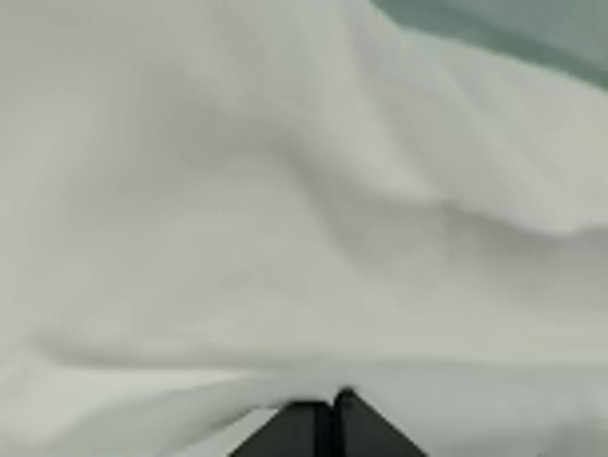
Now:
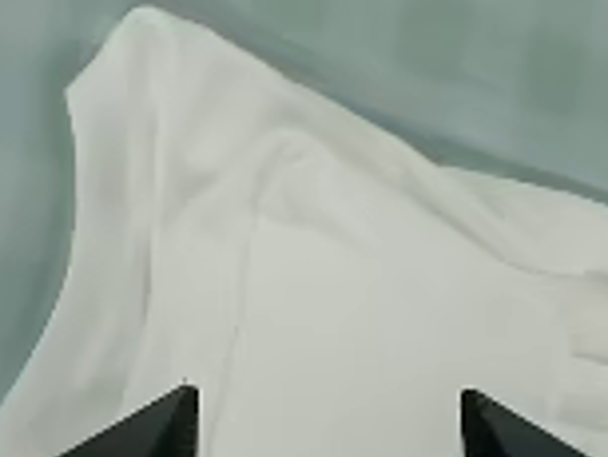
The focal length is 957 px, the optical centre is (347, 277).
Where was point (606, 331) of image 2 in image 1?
[574, 275]
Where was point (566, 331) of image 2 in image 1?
[530, 278]
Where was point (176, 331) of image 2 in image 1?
out of view
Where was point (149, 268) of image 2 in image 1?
out of view
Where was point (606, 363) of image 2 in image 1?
[569, 315]
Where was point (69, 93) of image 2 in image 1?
out of view
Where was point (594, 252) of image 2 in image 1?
[574, 174]
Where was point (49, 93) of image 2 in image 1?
out of view
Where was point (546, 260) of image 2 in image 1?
[518, 186]
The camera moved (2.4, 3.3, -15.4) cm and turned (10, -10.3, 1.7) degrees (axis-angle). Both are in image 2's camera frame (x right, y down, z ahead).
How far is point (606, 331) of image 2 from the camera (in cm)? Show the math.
Same point in image 1: (574, 275)
Lens distortion: small
Corrected for the turn = (574, 275) rotated by (-10, 10.3, -1.7) degrees = (774, 439)
Parallax in x = 774 - 606 = 168 px
Pixels from centre = 774 - 347 = 427 px
Depth = (focal length * move right - pixels from centre * move ahead) / parallax = (957 * 2.4 - 427 * (-15.4)) / 168 = (2296.8 - (-6575.8)) / 168 = 8872.6 / 168 = 52.8 cm
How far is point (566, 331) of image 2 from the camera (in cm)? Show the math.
Same point in image 1: (530, 278)
Lens distortion: small
Corrected for the turn = (530, 278) rotated by (-10, 10.3, -1.7) degrees = (724, 443)
Parallax in x = 724 - 566 = 158 px
Pixels from centre = 724 - 347 = 377 px
Depth = (focal length * move right - pixels from centre * move ahead) / parallax = (957 * 2.4 - 377 * (-15.4)) / 158 = (2296.8 - (-5805.8)) / 158 = 8102.6 / 158 = 51.3 cm
